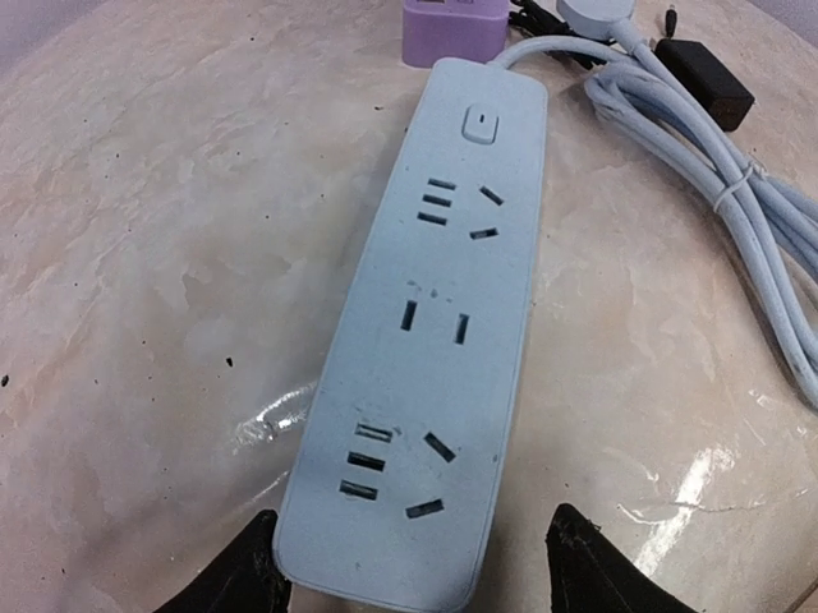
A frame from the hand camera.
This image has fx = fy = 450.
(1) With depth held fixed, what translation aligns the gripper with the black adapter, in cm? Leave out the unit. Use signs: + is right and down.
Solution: 14.2, -11.4
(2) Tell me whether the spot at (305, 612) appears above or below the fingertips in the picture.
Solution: below
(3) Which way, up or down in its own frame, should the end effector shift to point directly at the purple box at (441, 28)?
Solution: up
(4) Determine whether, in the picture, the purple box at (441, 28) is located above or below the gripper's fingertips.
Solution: above
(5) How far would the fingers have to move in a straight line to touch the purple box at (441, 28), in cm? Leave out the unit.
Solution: 19.3
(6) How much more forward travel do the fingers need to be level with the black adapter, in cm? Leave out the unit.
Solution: 13.5
